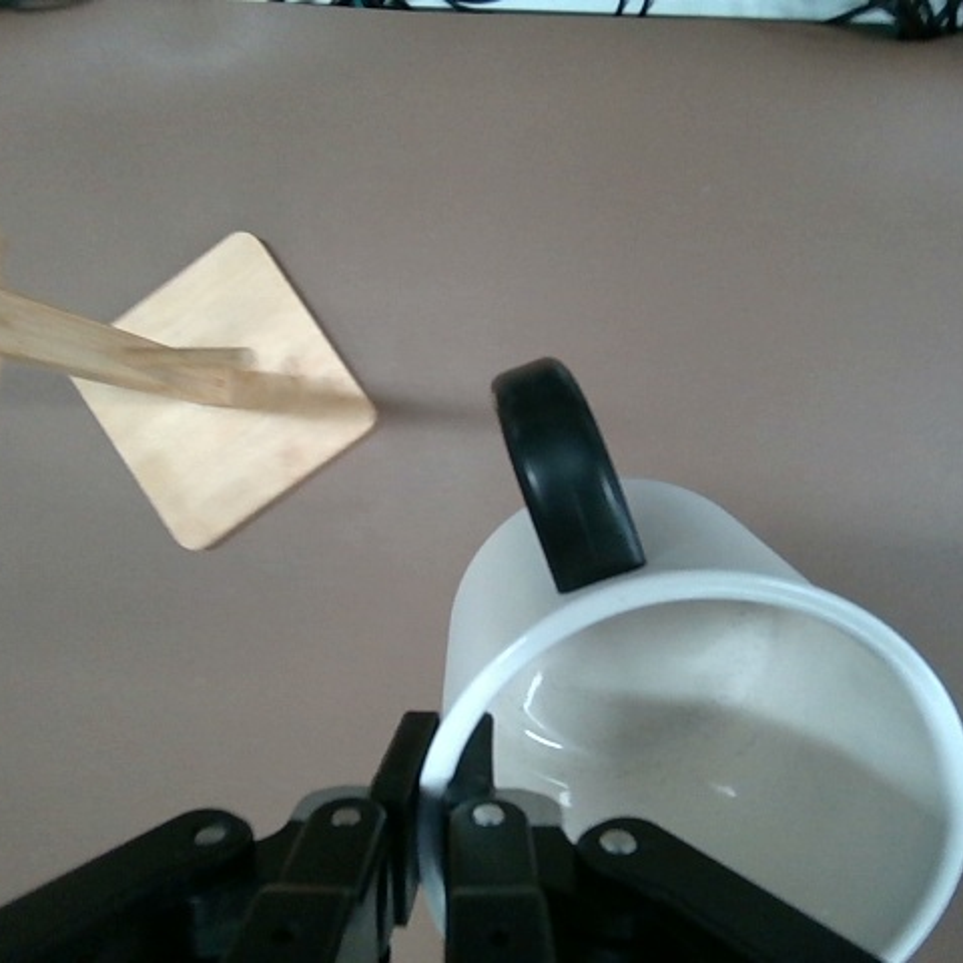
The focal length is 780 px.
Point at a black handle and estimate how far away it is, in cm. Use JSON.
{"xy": [570, 486], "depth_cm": 13.0}
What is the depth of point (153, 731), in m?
0.53
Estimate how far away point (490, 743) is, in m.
0.15
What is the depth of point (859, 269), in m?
0.49
